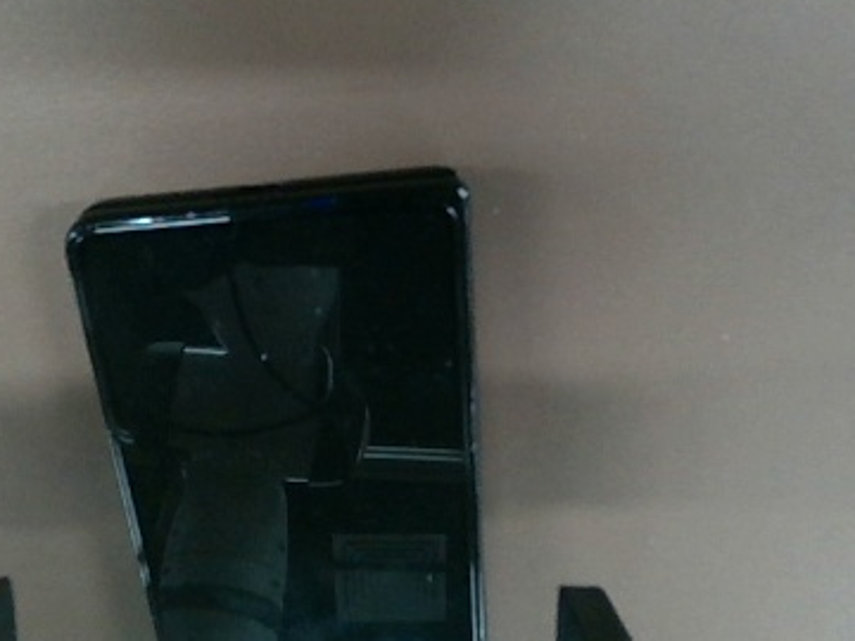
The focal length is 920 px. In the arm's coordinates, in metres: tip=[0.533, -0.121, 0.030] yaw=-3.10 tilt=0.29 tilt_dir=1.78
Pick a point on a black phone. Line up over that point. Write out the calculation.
Black phone: at (293, 485)
Going straight down, the gripper lands at: (294, 520)
Gap right in the picture ≈ 0.000 m
Gap up in the picture ≈ 0.009 m
Picture right, in the arm's axes = (cos(yaw), sin(yaw)) = (cos(-3.10), sin(-3.10)) = (-0.999, -0.042)
Picture up, in the arm's axes = (-sin(yaw), cos(yaw)) = (0.042, -0.999)
Move = gap right × picture right + gap up × picture up = 0.000 × (-0.999, -0.042) + 0.009 × (0.042, -0.999) = (0.000, -0.009) m
Goal = tip + move = (0.533, -0.121) + (0.000, -0.009) = (0.533, -0.130) m
Length of the move = √(0.000² + (-0.009)²) = 0.009 m
Lined up to begin with (within 0.02 m)? 0.009 < 0.02, so yes
